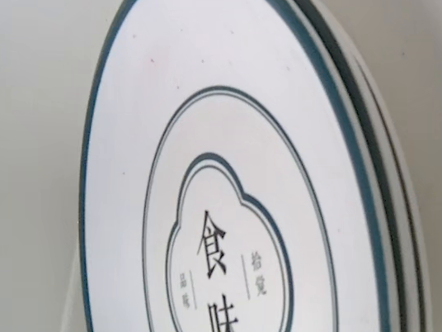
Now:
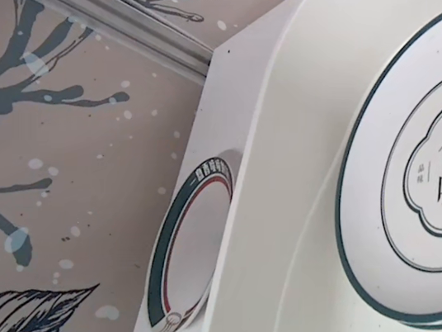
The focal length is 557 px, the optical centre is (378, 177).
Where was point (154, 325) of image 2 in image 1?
out of view
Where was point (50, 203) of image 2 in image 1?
out of view
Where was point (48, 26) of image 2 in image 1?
out of view
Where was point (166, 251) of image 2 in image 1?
out of view
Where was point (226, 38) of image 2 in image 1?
out of view
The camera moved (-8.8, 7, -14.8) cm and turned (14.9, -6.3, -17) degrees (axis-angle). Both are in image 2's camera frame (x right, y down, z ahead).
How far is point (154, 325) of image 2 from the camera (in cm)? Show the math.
Same point in image 1: out of view, so can't triangulate
Estimated depth: about 57.8 cm
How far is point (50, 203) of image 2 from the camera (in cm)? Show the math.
Same point in image 1: out of view, so can't triangulate
Estimated depth: about 67.8 cm
